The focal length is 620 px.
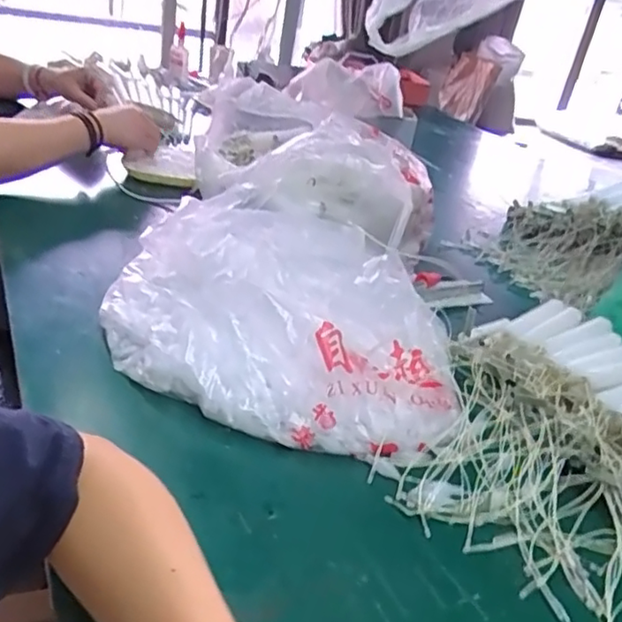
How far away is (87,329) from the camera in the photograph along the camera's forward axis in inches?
23.25

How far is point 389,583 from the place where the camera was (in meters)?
0.393

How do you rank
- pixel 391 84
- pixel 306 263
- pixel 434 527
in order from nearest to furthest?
1. pixel 434 527
2. pixel 306 263
3. pixel 391 84

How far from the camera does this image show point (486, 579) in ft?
1.351

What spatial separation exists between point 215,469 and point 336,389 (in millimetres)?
115

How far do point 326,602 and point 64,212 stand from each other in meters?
0.667

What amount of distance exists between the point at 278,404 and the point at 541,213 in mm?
697

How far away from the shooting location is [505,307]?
80.9 cm

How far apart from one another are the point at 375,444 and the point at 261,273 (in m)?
0.206

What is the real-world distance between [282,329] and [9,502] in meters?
0.293

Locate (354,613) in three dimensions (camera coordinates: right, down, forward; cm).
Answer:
(2.6, 18.2, 37.1)

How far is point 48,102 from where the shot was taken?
118.1cm

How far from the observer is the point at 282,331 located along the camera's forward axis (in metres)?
0.539

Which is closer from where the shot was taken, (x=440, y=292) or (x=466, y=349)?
(x=466, y=349)

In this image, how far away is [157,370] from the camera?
1.706ft

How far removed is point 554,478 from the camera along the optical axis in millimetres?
487

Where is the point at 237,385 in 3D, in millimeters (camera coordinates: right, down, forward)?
(-60, 61, 507)

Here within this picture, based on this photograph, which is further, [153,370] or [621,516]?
[153,370]

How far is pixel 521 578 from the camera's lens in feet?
1.358

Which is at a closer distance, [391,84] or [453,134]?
[391,84]

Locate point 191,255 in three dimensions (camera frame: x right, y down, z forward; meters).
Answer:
(-0.114, -0.052, 0.592)

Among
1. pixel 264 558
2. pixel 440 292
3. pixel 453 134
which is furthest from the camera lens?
pixel 453 134

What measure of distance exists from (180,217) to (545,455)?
1.283 ft
